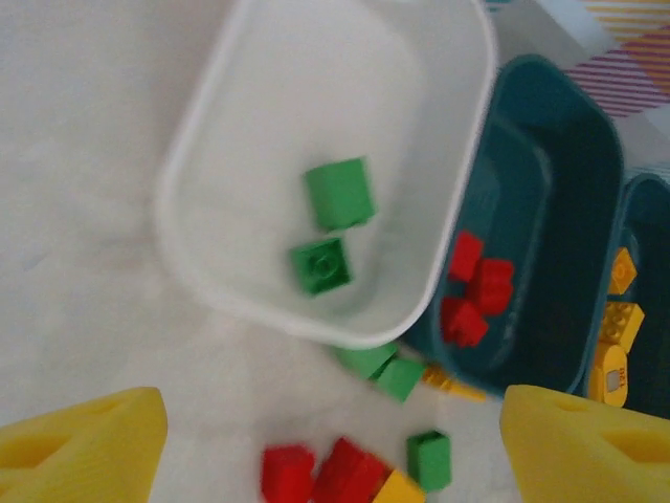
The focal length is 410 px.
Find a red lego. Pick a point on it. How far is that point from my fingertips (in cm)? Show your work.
Where the fingertips would meet: pixel (332, 408), depth: about 9.3 cm
Red lego: pixel (287, 482), depth: about 24.1 cm
Forward = object depth - fingertip depth = 24.1 - 9.3 = 14.8 cm
Right of the fingertips: about -2.5 cm
Down from the fingertips: about 10.0 cm
Distance = sqrt(forward^2 + right^2 + down^2) = sqrt(14.8^2 + (-2.5)^2 + 10.0^2) = 18.0 cm
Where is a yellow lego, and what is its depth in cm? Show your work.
Position in the image: (624, 272)
Edge pixels: (620, 294), (628, 250)
Span in the image = sqrt((628 - 620)^2 + (294 - 250)^2) = 45 px
Actual span: about 4.3 cm
Depth = focal length * actual span / span in the image = 410 * 4.3 / 45 = 39.2 cm
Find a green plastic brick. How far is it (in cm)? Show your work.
Position in the image: (340, 196)
Edge pixels: (332, 164), (348, 227)
Span in the image = sqrt((348 - 332)^2 + (227 - 164)^2) = 65 px
Actual span: about 4.0 cm
Depth = focal length * actual span / span in the image = 410 * 4.0 / 65 = 25.2 cm
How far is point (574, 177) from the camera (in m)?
0.371
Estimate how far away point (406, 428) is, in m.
0.319
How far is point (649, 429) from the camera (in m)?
0.069
